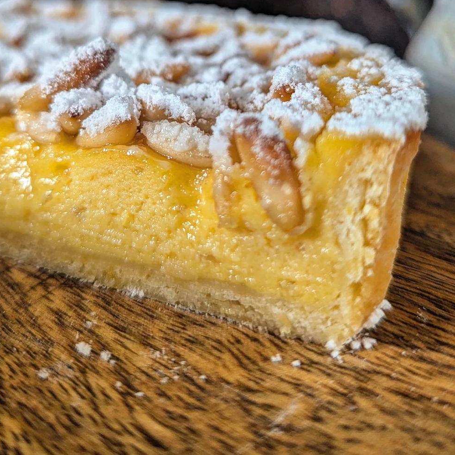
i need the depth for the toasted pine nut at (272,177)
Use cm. about 9.4 cm
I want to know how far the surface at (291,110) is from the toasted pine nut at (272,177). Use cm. about 0.9 cm
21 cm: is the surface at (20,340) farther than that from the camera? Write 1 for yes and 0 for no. 0
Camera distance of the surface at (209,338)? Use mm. about 99 mm
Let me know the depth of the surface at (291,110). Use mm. about 98 mm
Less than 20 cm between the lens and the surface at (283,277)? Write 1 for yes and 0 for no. 1
